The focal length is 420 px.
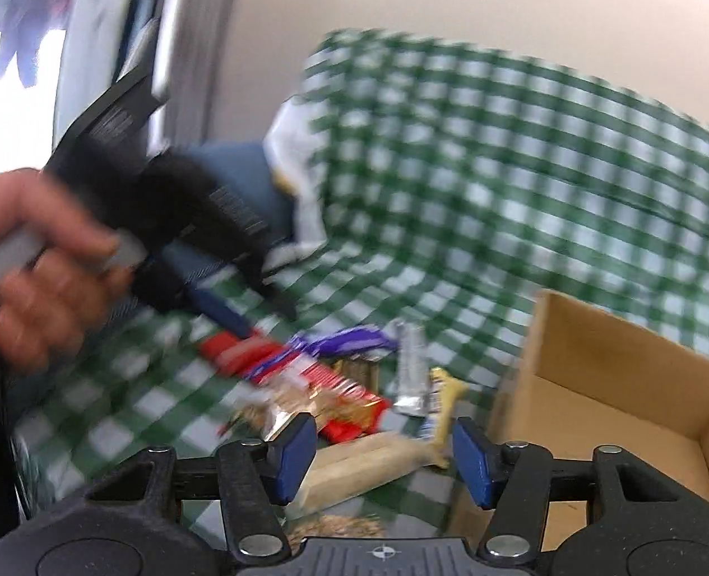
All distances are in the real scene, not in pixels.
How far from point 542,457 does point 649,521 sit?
0.110 feet

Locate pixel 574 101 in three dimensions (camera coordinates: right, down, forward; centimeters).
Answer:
(35.0, -31.5, 56.9)

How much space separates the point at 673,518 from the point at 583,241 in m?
0.633

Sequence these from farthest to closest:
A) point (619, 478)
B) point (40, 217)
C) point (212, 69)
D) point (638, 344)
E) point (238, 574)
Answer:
point (212, 69)
point (638, 344)
point (40, 217)
point (619, 478)
point (238, 574)

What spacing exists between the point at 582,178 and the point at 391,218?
0.322 meters

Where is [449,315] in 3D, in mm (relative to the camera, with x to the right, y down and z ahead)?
(142, 40, 618)

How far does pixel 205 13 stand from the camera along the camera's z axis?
2.800ft

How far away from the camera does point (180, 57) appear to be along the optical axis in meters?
0.874

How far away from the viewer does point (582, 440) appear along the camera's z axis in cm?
35.6

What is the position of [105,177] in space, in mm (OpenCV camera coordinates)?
(-129, -59, 185)

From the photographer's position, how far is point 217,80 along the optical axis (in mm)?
996

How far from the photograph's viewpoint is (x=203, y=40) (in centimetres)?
89.4

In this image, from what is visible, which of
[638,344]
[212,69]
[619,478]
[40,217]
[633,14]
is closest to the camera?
[619,478]

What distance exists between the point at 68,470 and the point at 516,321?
618mm

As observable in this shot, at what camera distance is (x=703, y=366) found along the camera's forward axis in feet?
1.085

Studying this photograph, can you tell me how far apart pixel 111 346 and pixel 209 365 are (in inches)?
4.26

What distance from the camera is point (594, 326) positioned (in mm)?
384

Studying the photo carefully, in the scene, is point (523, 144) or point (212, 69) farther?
point (212, 69)

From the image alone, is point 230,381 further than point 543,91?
No

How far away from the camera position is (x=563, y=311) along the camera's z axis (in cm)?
39.7

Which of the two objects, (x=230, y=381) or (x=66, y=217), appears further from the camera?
(x=230, y=381)

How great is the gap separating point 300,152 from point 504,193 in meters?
0.334

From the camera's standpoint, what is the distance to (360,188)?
695 mm
